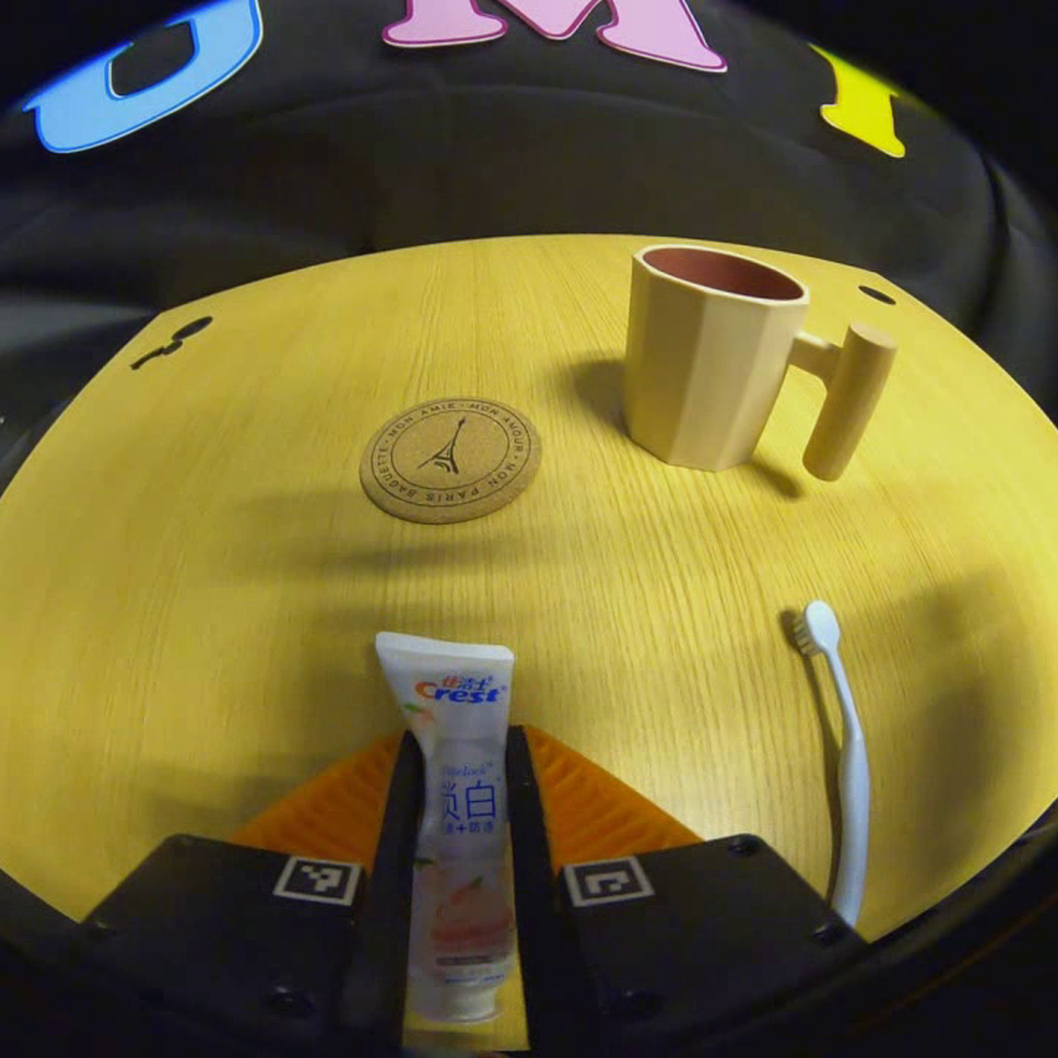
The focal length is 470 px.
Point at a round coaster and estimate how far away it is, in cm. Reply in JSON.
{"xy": [451, 457], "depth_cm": 23.3}
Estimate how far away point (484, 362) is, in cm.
28.5
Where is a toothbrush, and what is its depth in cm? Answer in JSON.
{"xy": [817, 634], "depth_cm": 14.2}
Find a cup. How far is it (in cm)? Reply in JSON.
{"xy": [720, 306], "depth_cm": 13.2}
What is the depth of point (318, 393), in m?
0.290
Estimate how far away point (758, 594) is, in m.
0.168
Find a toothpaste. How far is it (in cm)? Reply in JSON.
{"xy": [445, 678], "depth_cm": 13.3}
